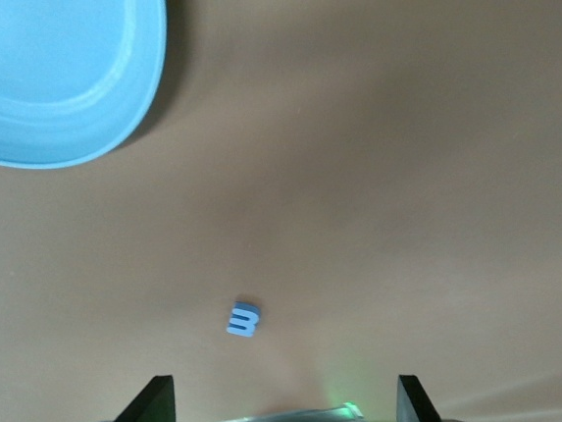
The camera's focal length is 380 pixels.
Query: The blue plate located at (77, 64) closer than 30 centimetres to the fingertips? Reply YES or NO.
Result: YES.
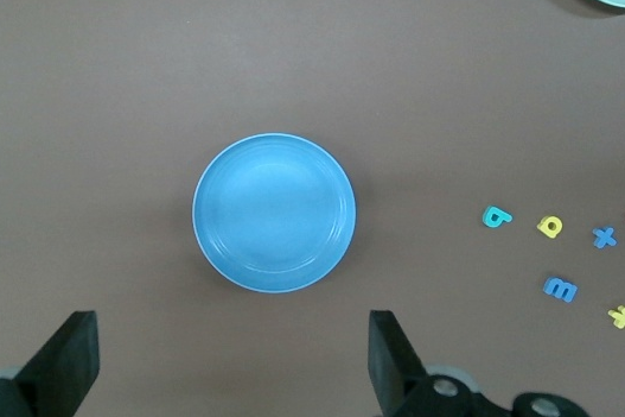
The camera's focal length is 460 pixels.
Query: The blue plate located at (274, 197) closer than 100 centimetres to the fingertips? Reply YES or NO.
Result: YES.
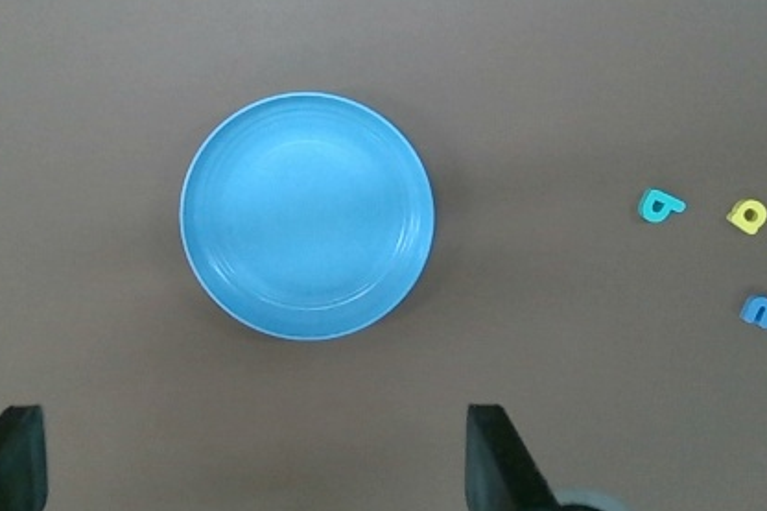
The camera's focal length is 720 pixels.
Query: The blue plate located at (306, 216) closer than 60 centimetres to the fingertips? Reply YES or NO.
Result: YES.
